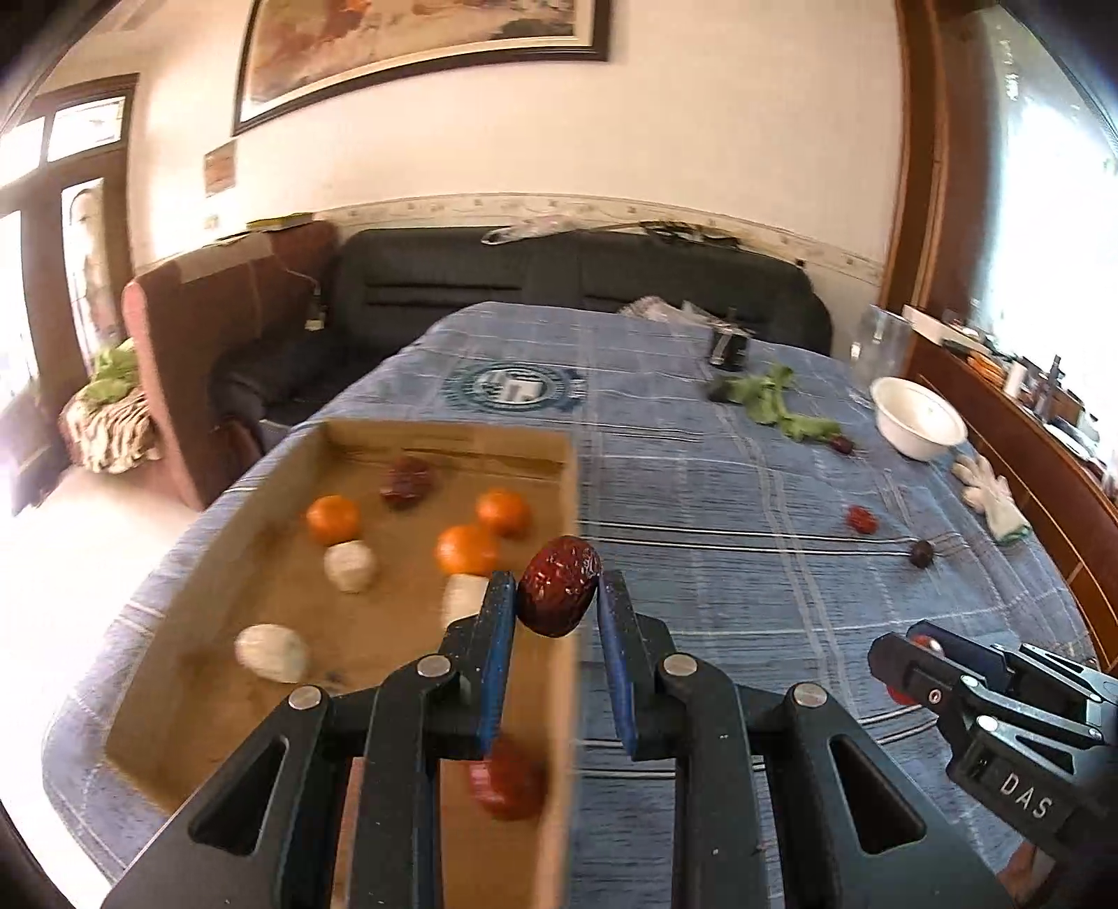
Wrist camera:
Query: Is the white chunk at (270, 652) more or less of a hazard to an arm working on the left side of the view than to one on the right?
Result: more
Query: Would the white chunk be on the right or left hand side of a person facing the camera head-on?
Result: right
